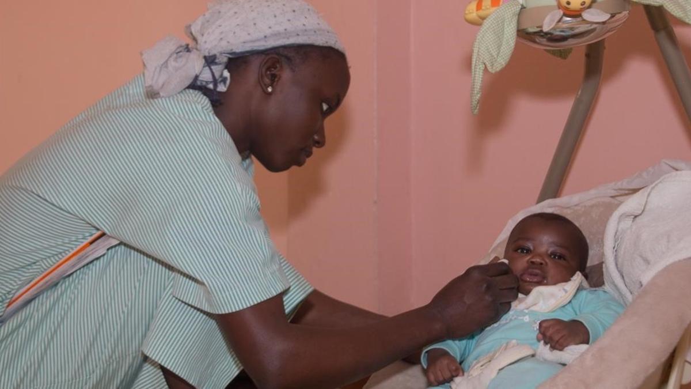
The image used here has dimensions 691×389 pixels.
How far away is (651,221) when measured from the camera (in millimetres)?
1400

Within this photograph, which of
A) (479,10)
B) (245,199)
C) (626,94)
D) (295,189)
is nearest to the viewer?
(245,199)

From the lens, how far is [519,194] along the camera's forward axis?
202 cm

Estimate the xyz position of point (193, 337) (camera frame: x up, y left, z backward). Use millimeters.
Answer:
(-217, 230, -1213)

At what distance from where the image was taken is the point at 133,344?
1246mm

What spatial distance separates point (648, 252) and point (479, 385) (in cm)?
37

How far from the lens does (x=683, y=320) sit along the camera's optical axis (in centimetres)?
104

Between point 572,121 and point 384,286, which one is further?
point 384,286

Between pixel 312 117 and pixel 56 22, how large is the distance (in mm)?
1331

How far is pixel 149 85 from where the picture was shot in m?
1.20

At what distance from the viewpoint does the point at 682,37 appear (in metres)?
1.77

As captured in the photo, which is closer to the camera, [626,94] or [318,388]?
[318,388]

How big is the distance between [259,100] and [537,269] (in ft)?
2.01

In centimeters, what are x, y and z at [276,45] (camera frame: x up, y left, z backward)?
(23, 11, -124)

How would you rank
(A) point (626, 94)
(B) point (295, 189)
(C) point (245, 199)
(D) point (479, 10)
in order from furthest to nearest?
(B) point (295, 189) → (A) point (626, 94) → (D) point (479, 10) → (C) point (245, 199)

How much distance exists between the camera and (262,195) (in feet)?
7.91

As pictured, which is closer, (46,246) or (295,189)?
(46,246)

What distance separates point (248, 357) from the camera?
1070 millimetres

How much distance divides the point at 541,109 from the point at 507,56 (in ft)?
1.90

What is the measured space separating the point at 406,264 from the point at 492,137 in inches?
17.4

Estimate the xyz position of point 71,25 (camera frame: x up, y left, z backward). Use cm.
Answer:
(48, 79, -229)

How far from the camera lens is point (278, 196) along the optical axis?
238 cm

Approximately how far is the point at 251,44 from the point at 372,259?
1.00 metres
